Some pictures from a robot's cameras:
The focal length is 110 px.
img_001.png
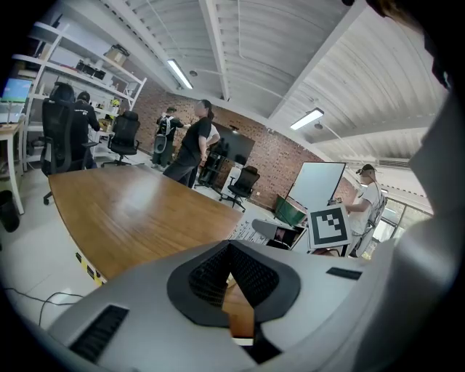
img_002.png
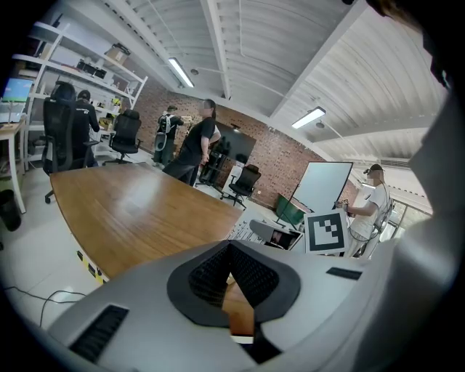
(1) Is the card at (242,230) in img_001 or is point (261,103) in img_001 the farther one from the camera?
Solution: point (261,103) in img_001
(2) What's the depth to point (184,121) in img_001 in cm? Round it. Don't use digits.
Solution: three hundred twenty-nine centimetres
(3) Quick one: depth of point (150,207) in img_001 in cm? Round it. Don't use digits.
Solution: thirty-six centimetres
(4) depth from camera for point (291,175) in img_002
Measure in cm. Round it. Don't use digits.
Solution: three hundred forty-nine centimetres
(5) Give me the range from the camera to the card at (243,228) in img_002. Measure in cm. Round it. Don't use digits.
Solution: twenty-seven centimetres
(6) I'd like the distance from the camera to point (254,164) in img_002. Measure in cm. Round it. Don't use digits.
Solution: three hundred forty-seven centimetres
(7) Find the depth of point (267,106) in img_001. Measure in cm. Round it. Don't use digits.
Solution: two hundred eighty-two centimetres
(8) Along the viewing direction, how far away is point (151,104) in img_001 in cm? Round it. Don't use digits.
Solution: three hundred fourteen centimetres
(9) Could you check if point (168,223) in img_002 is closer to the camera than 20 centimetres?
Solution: no
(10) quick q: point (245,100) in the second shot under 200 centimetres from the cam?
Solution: no
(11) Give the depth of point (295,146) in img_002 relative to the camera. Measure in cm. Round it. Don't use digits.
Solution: three hundred thirty centimetres
